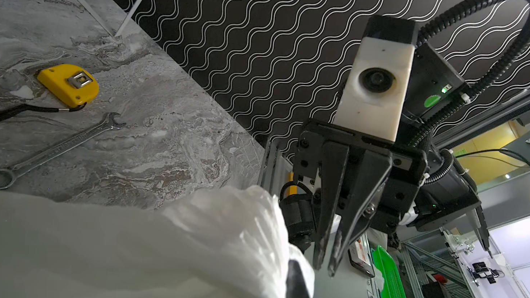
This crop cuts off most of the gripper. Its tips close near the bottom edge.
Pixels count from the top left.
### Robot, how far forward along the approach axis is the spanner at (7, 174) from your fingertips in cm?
16.3 centimeters

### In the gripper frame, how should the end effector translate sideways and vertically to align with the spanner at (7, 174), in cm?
left by 30.3 centimeters, down by 6.9 centimeters

